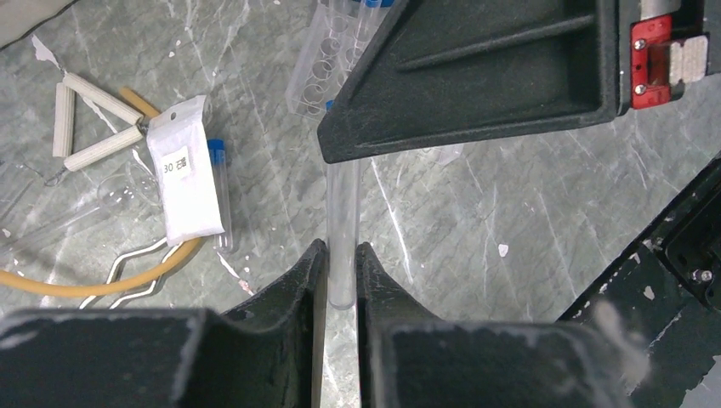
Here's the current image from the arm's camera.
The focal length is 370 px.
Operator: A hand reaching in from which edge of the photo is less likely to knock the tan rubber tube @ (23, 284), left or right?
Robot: right
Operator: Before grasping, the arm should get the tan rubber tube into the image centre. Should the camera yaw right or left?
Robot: left
